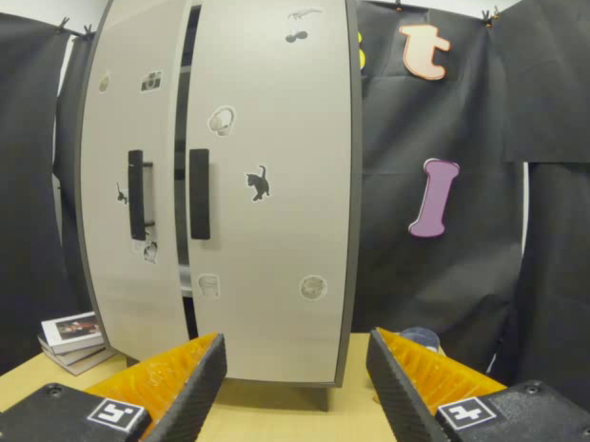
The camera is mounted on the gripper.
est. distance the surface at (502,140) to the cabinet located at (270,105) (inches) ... 37.0
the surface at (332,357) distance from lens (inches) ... 19.5
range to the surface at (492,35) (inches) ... 31.4
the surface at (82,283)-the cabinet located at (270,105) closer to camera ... cabinet located at (270,105)
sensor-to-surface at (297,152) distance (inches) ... 16.6
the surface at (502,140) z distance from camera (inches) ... 35.0
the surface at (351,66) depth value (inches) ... 15.8
